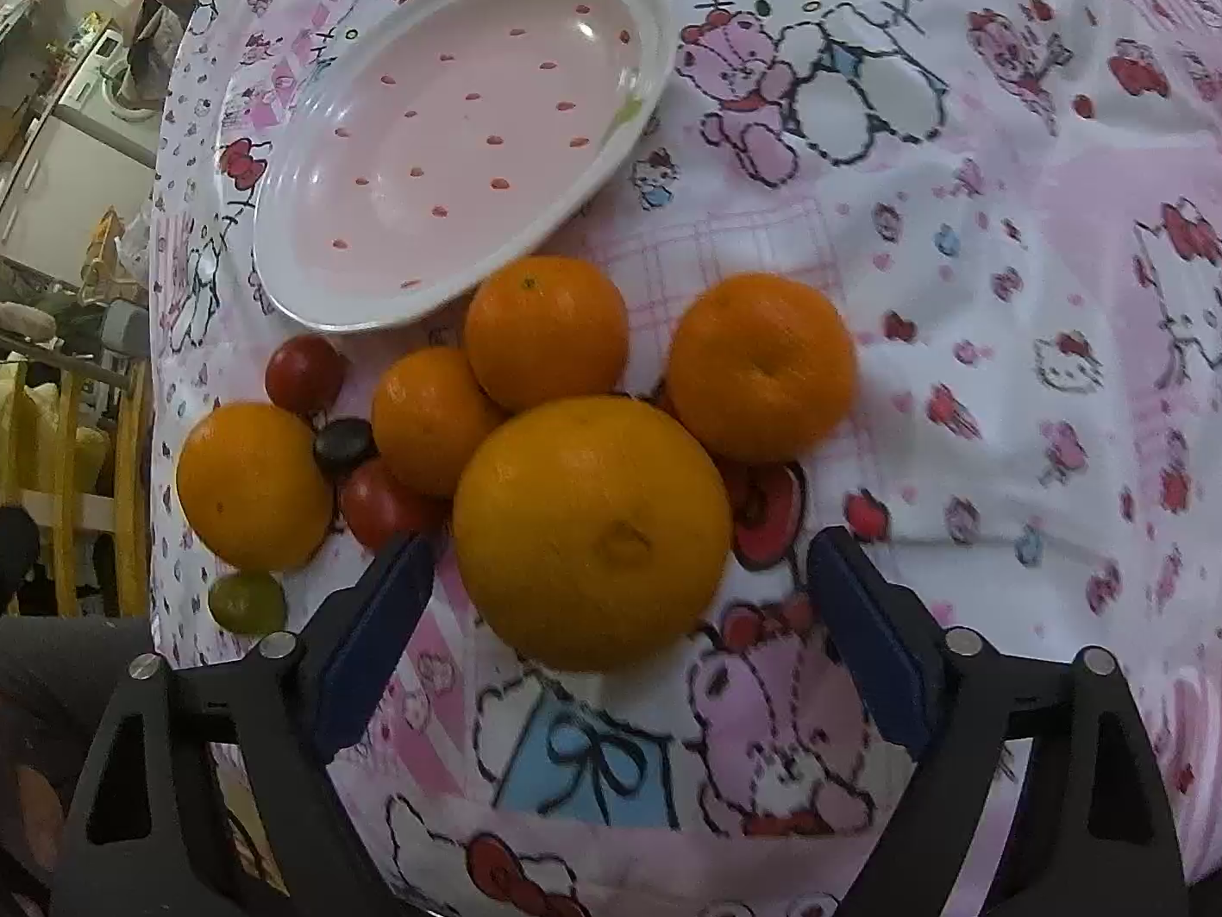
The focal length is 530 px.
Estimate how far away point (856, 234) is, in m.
0.128
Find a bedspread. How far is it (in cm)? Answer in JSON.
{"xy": [1031, 249], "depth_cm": 10.9}
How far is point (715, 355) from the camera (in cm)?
11.5
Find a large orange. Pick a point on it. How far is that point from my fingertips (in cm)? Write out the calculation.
Where the fingertips would meet: pixel (625, 539), depth ~ 12.9 cm
Large orange: pixel (591, 526), depth ~ 9.8 cm
Forward = object depth - fingertip depth = 9.8 - 12.9 = -3.1 cm
Right of the fingertips ~ -0.7 cm
Down from the fingertips ~ -1.1 cm
Distance = sqrt(forward**2 + right**2 + down**2) = sqrt((-3.1)**2 + (-0.7)**2 + (-1.1)**2) = 3.4 cm
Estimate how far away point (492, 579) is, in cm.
10.1
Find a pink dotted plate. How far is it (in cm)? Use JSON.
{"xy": [460, 136], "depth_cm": 20.1}
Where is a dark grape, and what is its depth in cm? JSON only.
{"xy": [343, 442], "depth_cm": 16.6}
